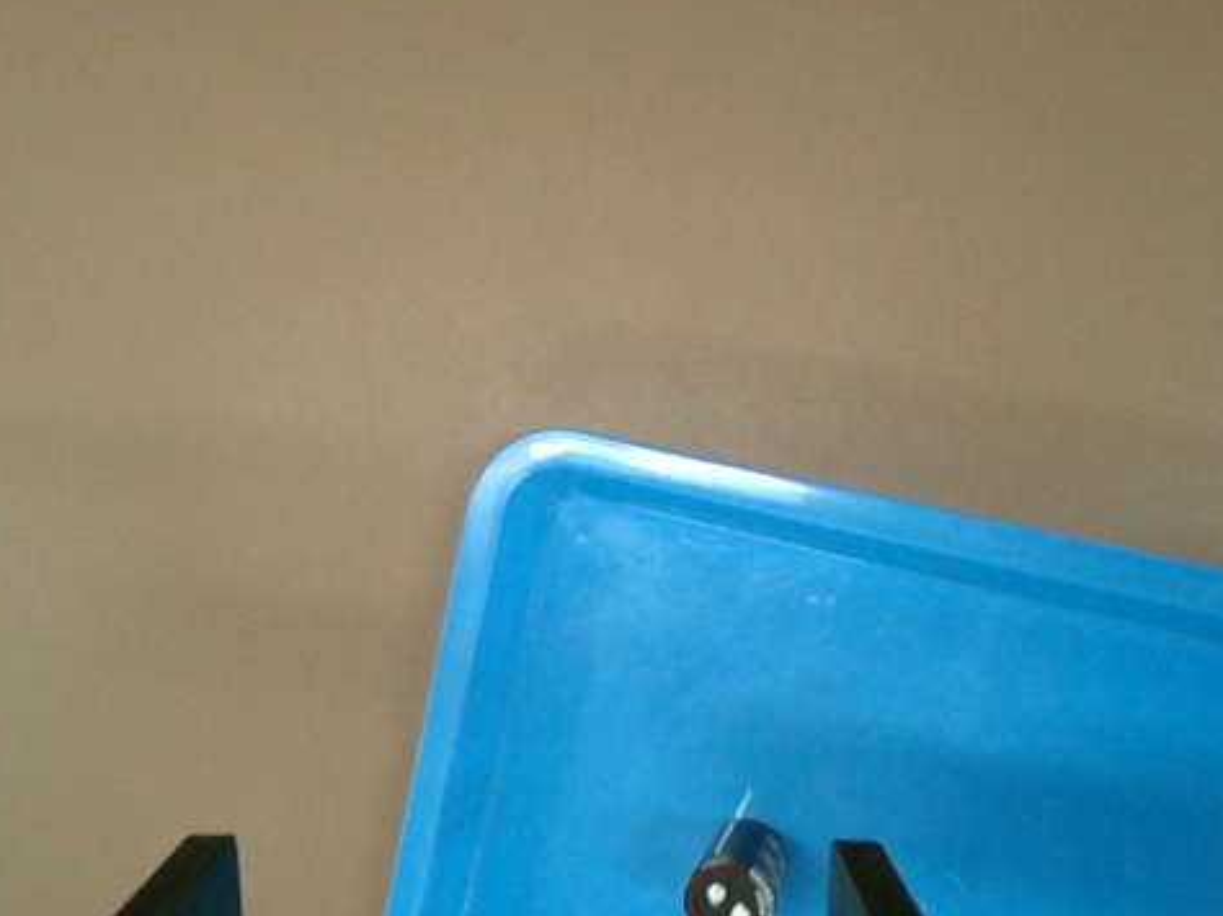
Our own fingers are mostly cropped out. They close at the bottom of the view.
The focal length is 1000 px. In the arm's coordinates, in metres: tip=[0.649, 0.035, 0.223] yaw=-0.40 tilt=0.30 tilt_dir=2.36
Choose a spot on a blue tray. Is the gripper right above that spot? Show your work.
Blue tray: pixel (1131, 765)
Where the gripper would land: (731, 693)
Error right in the picture ≈ 0.135 m
Error up in the picture ≈ -0.021 m
Picture right, in the arm's axes = (cos(yaw), sin(yaw)) = (cos(-0.40), sin(-0.40)) = (0.921, -0.389)
Picture up, in the arm's axes = (-sin(yaw), cos(yaw)) = (0.389, 0.921)
Move = error right × picture right + error up × picture up = 0.135 × (0.921, -0.389) + (-0.021) × (0.389, 0.921) = (0.116, -0.072) m
Target = tip + move = (0.649, 0.035) + (0.116, -0.072) = (0.765, -0.037) m
Distance to move = √(0.116² + (-0.072)²) = 0.137 m
Lined up (within 0.02 m)? 0.137 ≥ 0.02, so no
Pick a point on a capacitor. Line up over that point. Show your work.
Capacitor: pixel (734, 886)
Where the gripper would land: (731, 693)
Error right in the picture ≈ 0.007 m
Error up in the picture ≈ -0.057 m
Picture right, in the arm's axes = (cos(yaw), sin(yaw)) = (cos(-0.40), sin(-0.40)) = (0.921, -0.389)
Picture up, in the arm's axes = (-sin(yaw), cos(yaw)) = (0.389, 0.921)
Move = error right × picture right + error up × picture up = 0.007 × (0.921, -0.389) + (-0.057) × (0.389, 0.921) = (-0.016, -0.055) m
Target = tip + move = (0.649, 0.035) + (-0.016, -0.055) = (0.633, -0.020) m
Distance to move = √((-0.016)² + (-0.055)²) = 0.057 m
Lined up already (within 0.02 m)? 0.057 ≥ 0.02, so no
